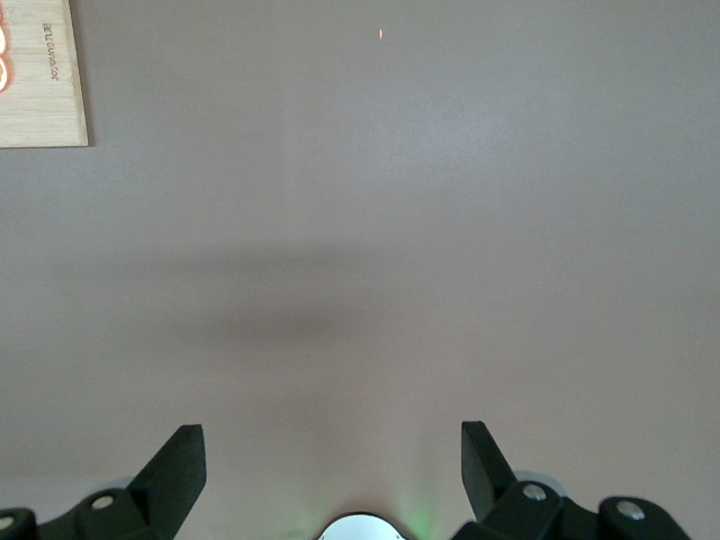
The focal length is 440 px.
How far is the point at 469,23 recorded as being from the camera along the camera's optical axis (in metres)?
0.570

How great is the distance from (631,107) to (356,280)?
44.8 centimetres

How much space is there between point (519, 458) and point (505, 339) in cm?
20.7

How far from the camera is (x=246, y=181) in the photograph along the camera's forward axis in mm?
620

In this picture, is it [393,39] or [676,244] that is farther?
[676,244]

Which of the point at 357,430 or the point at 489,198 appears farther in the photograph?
the point at 357,430

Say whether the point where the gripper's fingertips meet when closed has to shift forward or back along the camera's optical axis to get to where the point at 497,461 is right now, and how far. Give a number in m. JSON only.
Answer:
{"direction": "back", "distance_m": 0.044}

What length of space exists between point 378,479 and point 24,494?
0.602 metres

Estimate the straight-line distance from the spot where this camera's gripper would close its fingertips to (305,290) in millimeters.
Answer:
493

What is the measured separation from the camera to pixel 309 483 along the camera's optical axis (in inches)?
28.27

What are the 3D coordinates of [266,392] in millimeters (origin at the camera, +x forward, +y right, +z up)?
(686, -153, -190)

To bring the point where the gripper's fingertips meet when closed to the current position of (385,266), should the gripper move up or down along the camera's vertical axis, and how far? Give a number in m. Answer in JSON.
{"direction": "up", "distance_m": 0.068}

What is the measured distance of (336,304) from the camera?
0.653m

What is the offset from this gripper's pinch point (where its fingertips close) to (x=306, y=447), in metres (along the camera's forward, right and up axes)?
(0.540, -0.081, -0.225)

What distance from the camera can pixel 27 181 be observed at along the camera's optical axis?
2.051 ft

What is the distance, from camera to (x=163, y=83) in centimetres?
59.5

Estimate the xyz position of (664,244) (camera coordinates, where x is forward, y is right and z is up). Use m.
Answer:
(0.623, 0.435, 0.039)

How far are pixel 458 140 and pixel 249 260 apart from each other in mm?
345

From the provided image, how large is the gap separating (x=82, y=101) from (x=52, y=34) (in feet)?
0.285

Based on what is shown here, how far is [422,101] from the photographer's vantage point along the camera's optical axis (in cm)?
59.2

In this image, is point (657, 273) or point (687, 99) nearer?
point (687, 99)

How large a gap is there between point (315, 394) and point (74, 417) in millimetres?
399

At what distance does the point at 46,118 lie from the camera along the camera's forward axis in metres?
0.598

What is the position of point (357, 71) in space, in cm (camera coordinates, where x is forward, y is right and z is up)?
(58.6, -0.8, 27.1)

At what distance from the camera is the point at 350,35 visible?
1.893ft
